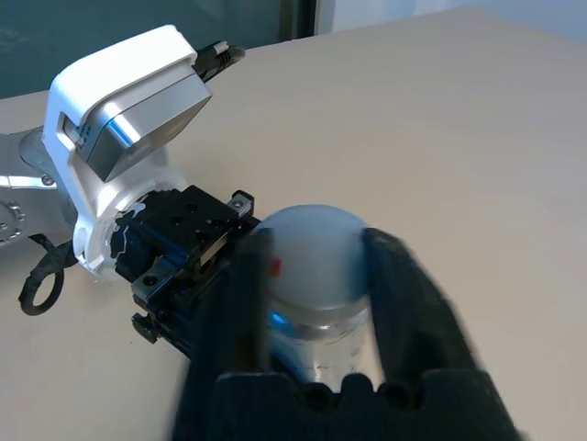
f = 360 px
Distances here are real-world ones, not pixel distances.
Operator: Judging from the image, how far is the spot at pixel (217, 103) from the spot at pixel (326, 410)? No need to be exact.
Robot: 52 centimeters.
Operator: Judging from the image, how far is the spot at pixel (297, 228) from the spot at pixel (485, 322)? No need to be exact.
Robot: 23 centimeters.
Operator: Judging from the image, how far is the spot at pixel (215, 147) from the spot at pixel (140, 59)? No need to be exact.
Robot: 33 centimeters.
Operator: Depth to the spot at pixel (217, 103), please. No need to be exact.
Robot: 53 centimeters.
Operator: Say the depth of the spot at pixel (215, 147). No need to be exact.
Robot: 45 centimeters.
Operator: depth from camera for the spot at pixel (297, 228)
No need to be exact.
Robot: 14 centimeters.
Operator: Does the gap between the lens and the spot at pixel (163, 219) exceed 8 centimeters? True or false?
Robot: True.
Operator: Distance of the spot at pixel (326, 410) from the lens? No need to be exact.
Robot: 6 centimeters.
